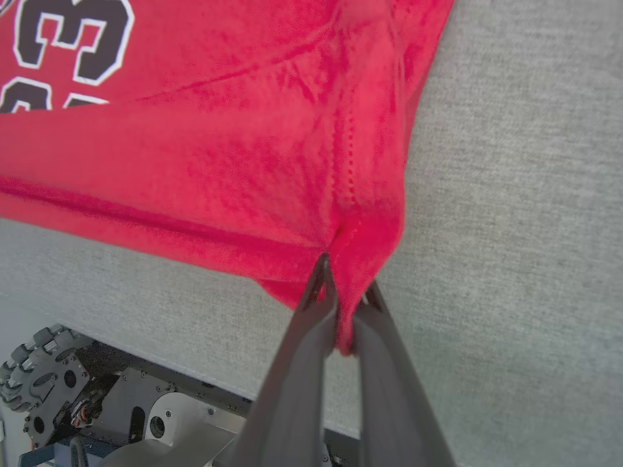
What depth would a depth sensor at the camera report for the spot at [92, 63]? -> about 149 mm
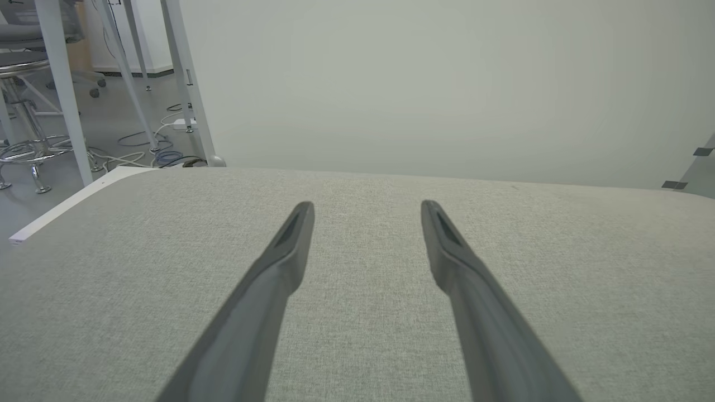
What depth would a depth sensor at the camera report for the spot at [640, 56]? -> about 484 mm
